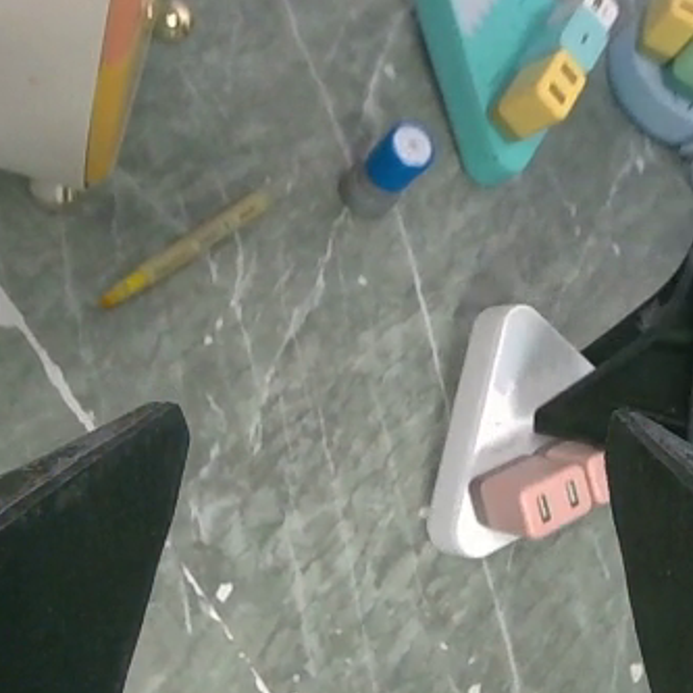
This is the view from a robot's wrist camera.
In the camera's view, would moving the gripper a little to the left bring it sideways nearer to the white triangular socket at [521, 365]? No.
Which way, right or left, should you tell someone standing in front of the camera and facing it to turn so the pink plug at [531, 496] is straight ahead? Left.
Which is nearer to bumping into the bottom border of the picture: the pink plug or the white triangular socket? The pink plug.
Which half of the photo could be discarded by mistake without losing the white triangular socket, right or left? Left.
